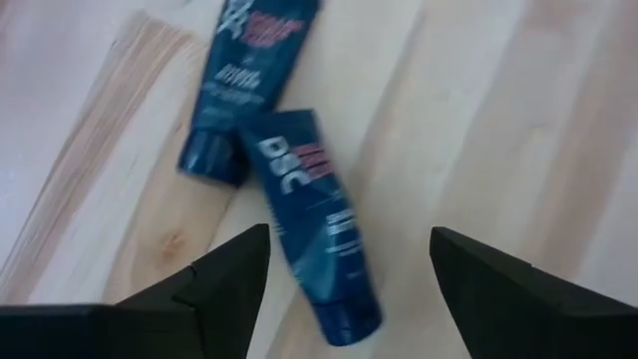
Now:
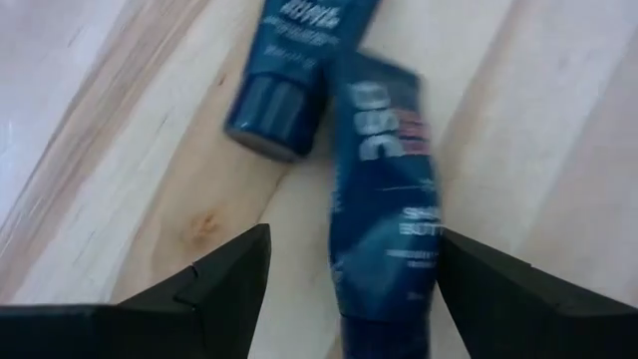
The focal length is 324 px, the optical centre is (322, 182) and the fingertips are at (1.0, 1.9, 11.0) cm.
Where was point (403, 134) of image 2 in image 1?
[307, 165]
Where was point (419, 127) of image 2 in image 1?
[319, 154]
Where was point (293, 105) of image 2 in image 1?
[226, 151]
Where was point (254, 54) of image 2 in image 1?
[196, 113]
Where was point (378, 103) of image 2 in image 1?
[281, 150]
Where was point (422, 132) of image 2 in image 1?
[323, 157]
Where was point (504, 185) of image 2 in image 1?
[406, 194]
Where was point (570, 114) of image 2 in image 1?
[452, 135]
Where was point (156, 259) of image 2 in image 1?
[134, 272]
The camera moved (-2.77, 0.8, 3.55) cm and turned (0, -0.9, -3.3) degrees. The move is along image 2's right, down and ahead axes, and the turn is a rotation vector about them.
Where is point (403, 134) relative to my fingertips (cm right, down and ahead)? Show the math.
Match in image 1: (307, 165)
Lens distortion: small
Without the rotation = (307, 165) rotated by (0, 0.9, 3.3) degrees = (313, 164)
Shift in x = 313 − 403 = -90 px
Pixels from centre = 313 − 322 = -9 px
Depth = (focal length × move right − pixels from centre × move ahead) / shift = (324 × (-2.77) − (-9) × 3.55) / (-90) = (-897.48 − (-31.95)) / (-90) = -865.53 / (-90) = 9.6 cm
Right of the camera = (x − centre x) × depth / focal length = (403 − 322) × 9.6 / 324 = 2.4 cm
Down from the camera = (y − centre y) × depth / focal length = (134 − 182) × 9.6 / 324 = -1.4 cm
From the fingertips = (right, down, depth) − fingertips = (2.4, -1.4, 9.6) − (1.0, 1.9, 11.0) = (1.4, -3.3, -1.4) cm
Between the fingers? no
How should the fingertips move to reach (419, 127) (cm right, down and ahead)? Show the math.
Match in image 1: (319, 154)
Lens distortion: small
Without the rotation = (319, 154) rotated by (0, 0.9, 3.3) degrees = (326, 154)
Shift in x = 326 − 419 = -93 px
Pixels from centre = 326 − 322 = 4 px
Depth = (focal length × move right − pixels from centre × move ahead) / shift = (324 × (-2.77) − 4 × 3.55) / (-93) = (-897.48 − 14.2) / (-93) = -911.68 / (-93) = 9.8 cm
Right of the camera = (x − centre x) × depth / focal length = (419 − 322) × 9.8 / 324 = 2.9 cm
Down from the camera = (y − centre y) × depth / focal length = (127 − 182) × 9.8 / 324 = -1.7 cm
From the fingertips = (right, down, depth) − fingertips = (2.9, -1.7, 9.8) − (1.0, 1.9, 11.0) = (1.9, -3.6, -1.2) cm
Between the fingers? no
